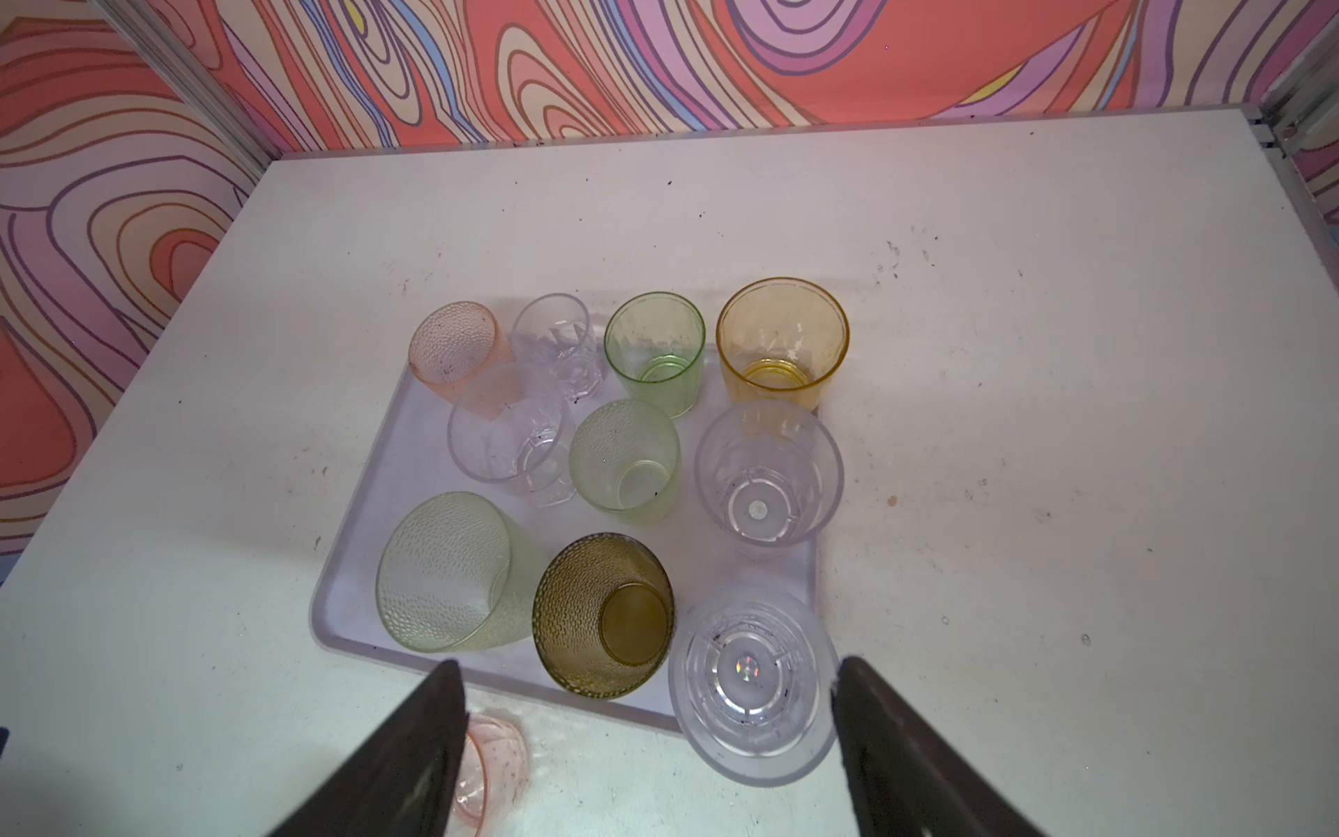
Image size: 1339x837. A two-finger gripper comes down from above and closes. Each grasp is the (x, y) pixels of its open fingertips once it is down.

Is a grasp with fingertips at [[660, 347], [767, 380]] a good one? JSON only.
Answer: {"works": false, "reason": "blocked"}

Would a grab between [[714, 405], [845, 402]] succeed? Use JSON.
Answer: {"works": true}

